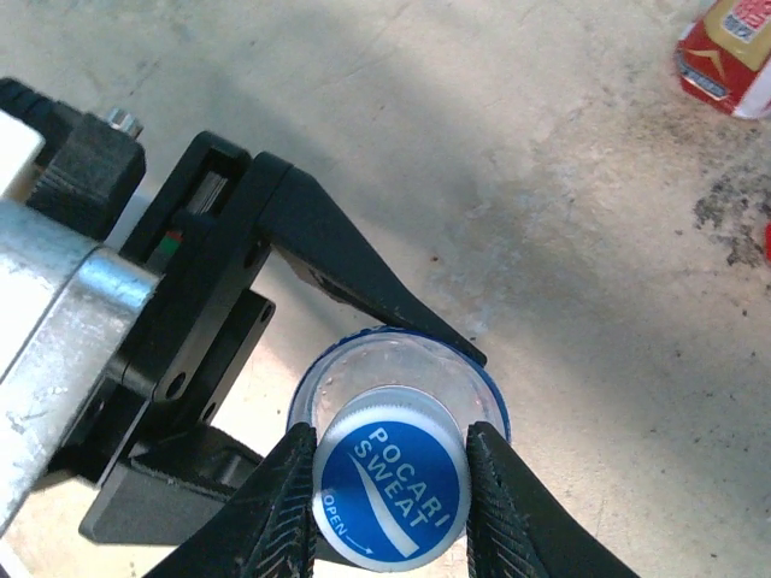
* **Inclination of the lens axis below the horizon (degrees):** 78°
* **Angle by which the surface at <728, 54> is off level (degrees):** 89°
